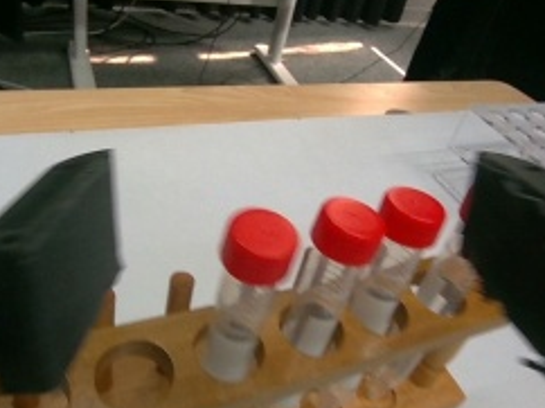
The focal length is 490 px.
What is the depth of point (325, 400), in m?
0.205
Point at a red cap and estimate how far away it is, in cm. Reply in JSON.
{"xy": [350, 226], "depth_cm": 14.1}
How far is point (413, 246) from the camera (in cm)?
15.4
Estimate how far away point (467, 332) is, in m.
0.184
